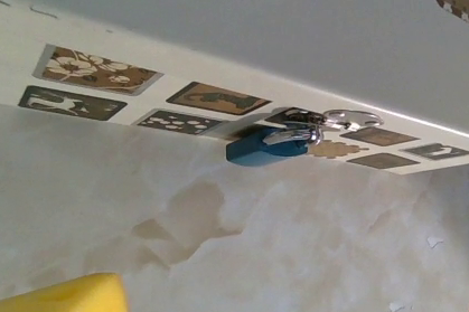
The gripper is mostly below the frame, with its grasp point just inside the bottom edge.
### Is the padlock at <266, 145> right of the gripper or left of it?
Left

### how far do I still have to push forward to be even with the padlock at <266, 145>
Approximately 0.081 m

